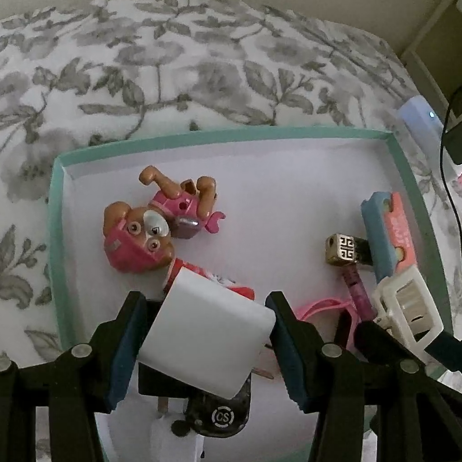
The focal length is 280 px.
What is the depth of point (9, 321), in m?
0.152
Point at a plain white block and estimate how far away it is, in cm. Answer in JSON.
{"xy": [208, 335], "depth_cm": 9.5}
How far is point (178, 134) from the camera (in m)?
0.177
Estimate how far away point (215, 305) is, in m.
0.096
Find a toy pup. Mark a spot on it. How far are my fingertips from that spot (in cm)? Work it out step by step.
Where the fingertips would meet: pixel (202, 299), depth ≈ 13.1 cm
Toy pup: pixel (137, 235), depth ≈ 14.8 cm
Forward = object depth − fingertip depth = 14.8 − 13.1 = 1.7 cm
Right of the fingertips ≈ -3.5 cm
Down from the fingertips ≈ -3.0 cm
Straight-line distance = √(forward² + right² + down²) = √(1.7² + (-3.5)² + (-3.0)²) = 4.9 cm
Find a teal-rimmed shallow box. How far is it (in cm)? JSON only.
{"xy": [343, 140], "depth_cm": 21.5}
